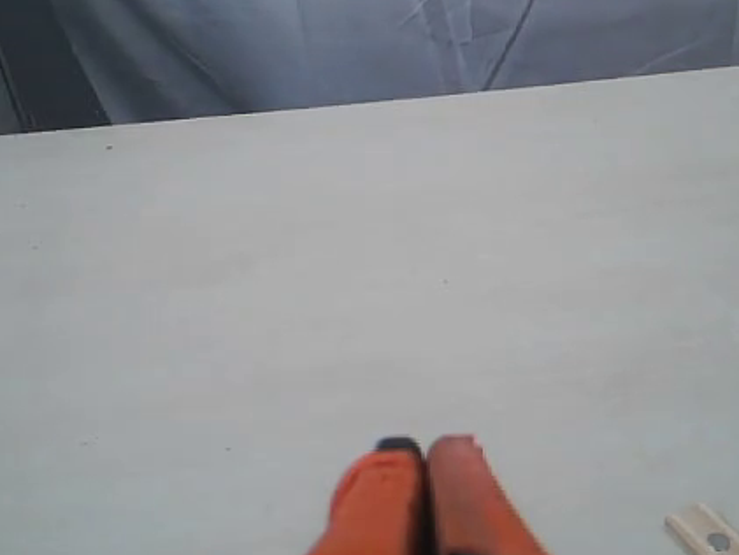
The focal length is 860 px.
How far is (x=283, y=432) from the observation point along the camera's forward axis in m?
0.39

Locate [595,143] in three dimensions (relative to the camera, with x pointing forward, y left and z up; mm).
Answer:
(593, -158, 94)

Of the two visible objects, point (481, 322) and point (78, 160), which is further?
point (78, 160)

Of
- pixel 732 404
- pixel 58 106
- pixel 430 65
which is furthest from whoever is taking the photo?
pixel 58 106

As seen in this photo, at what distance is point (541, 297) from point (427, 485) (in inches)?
14.11

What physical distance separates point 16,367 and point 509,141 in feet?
1.15

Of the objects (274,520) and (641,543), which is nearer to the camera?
(641,543)

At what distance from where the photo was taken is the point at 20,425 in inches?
16.04

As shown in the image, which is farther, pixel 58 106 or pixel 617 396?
pixel 58 106

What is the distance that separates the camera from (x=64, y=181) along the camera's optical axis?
0.62m

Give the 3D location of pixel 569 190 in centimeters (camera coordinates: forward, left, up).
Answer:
(54.2, -12.7, 5.5)

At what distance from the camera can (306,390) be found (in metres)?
0.41

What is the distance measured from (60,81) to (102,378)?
66.7 cm

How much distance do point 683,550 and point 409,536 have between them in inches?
10.15

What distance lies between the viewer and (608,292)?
0.45 meters

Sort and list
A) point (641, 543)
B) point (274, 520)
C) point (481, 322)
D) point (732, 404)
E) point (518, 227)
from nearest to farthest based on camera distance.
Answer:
1. point (641, 543)
2. point (274, 520)
3. point (732, 404)
4. point (481, 322)
5. point (518, 227)

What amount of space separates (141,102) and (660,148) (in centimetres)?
62.3

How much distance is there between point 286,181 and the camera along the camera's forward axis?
1.926 feet

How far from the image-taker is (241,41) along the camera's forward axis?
2.788 ft

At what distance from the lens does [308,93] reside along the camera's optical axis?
85.2 centimetres

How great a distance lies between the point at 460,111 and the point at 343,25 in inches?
7.87

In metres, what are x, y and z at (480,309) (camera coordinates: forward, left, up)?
(0.446, -0.057, -0.017)

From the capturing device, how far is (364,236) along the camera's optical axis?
51.8 centimetres
